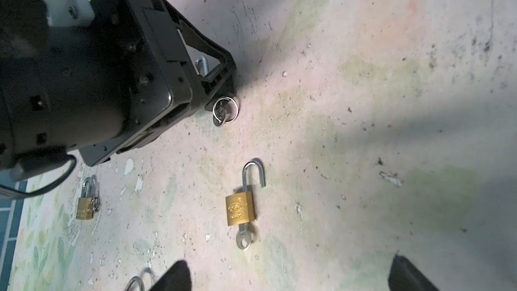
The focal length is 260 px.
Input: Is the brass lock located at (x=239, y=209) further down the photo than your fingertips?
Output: No.
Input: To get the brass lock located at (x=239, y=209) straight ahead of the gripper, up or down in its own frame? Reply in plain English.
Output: To aim directly at the brass lock located at (x=239, y=209), the end effector must shift, in its own frame, down.
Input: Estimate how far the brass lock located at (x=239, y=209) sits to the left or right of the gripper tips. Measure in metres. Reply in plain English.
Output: Taken left-right from the claw, the brass lock located at (x=239, y=209) is located 0.031 metres left.
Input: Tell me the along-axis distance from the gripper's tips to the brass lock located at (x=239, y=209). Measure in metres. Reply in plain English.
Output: To be level with the brass lock located at (x=239, y=209), the gripper must still advance 0.074 metres.
